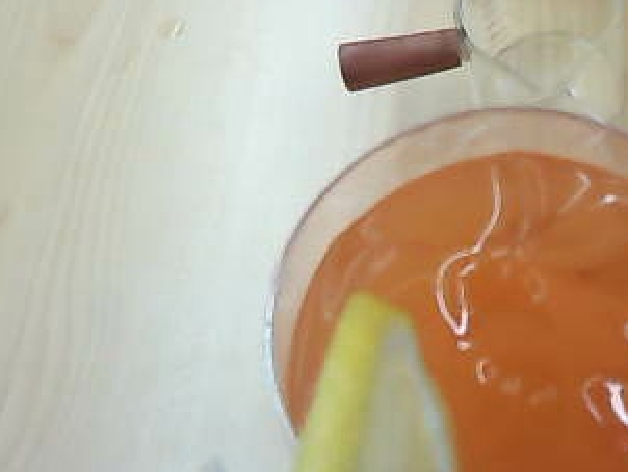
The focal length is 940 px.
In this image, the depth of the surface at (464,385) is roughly 5.5 inches.
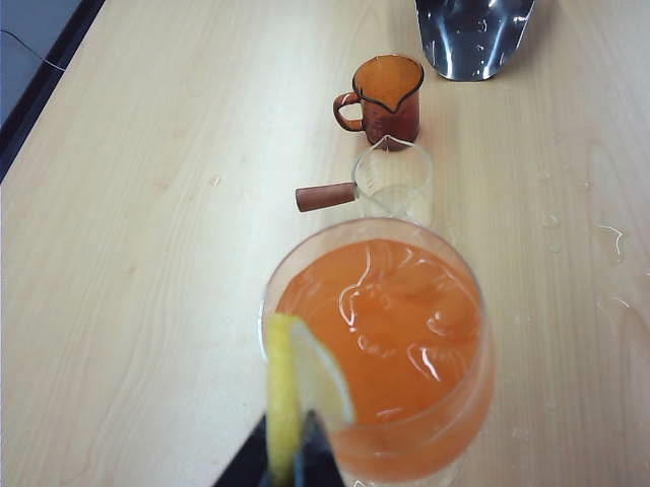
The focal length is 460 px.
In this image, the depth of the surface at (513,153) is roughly 15.6 inches.
